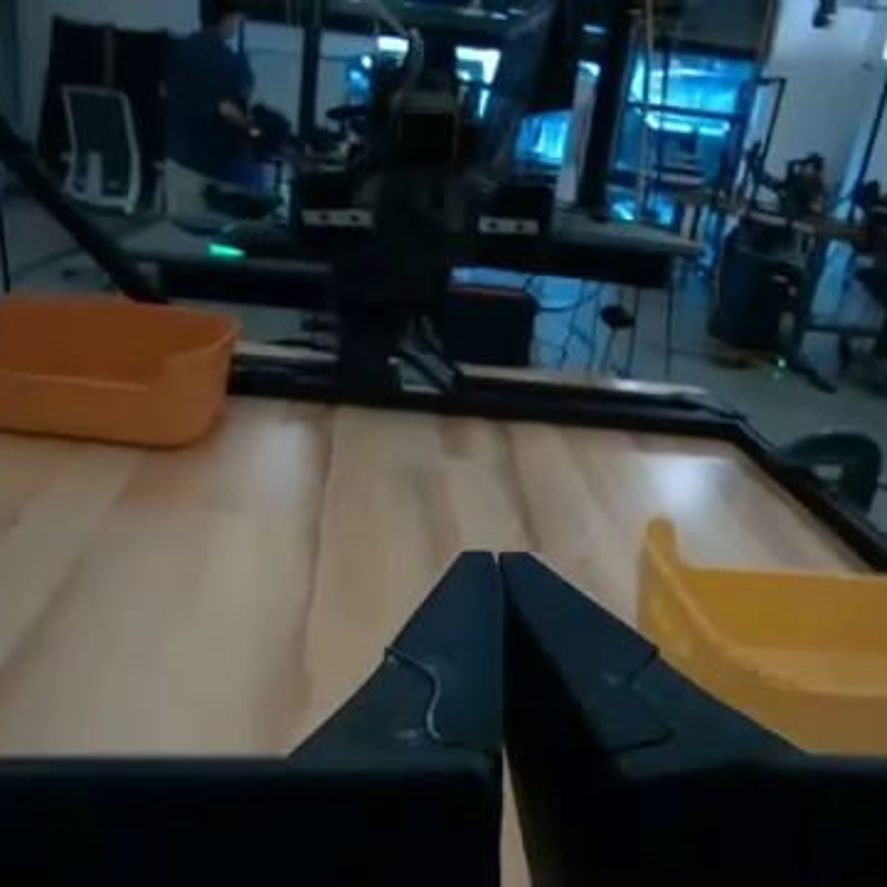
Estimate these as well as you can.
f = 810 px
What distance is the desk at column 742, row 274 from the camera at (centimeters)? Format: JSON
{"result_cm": 456.3}
